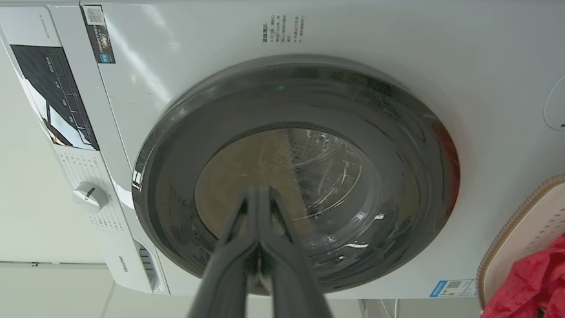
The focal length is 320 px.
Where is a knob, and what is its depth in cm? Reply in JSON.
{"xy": [89, 194], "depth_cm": 52.9}
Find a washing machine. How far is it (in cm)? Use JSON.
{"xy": [390, 86], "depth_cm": 35.1}
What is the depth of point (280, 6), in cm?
34.3
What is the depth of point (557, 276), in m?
0.425
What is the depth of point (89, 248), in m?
1.613
